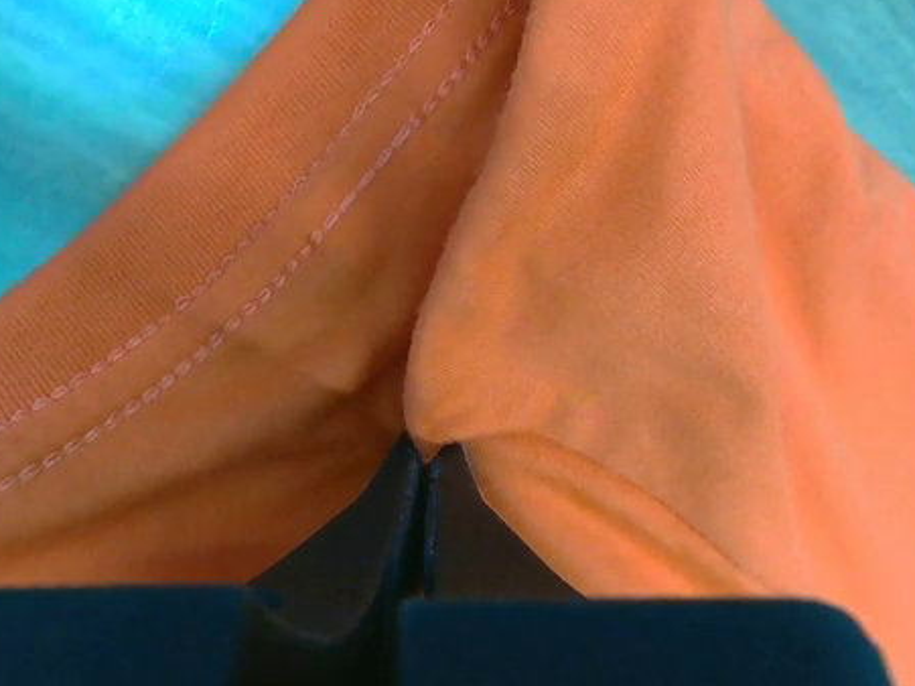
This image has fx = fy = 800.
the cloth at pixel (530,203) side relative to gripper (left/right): right
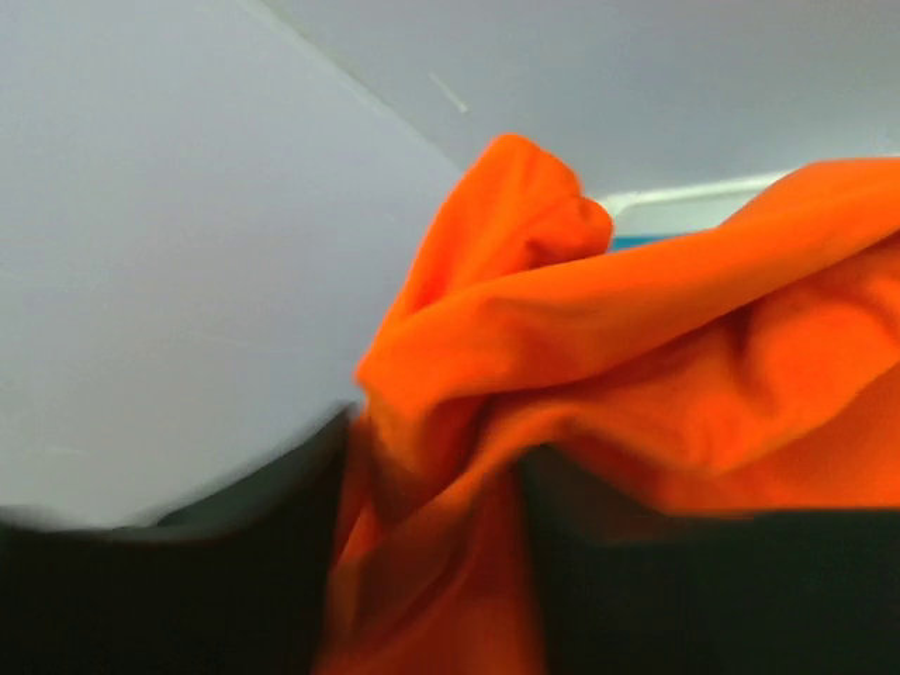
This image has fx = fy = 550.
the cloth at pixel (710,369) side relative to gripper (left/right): right
